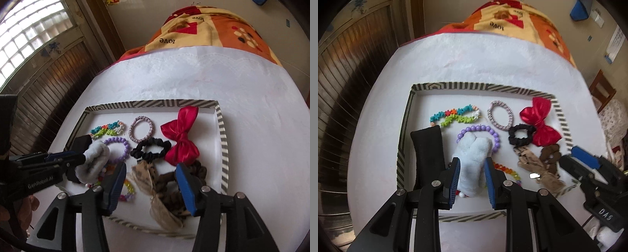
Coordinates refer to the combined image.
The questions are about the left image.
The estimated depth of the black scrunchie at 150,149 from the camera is 22 cm.
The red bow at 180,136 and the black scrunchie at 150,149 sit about 6 cm from each other.
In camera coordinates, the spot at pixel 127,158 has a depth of 22 cm.
